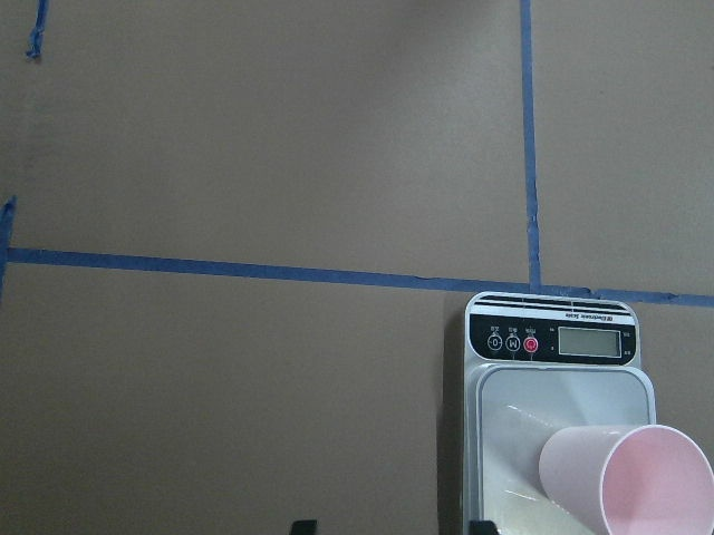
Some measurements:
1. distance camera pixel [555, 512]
14.5 inches
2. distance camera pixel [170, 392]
14.4 inches
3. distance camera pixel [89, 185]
14.9 inches
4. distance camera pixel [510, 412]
14.7 inches
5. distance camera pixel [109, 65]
15.6 inches
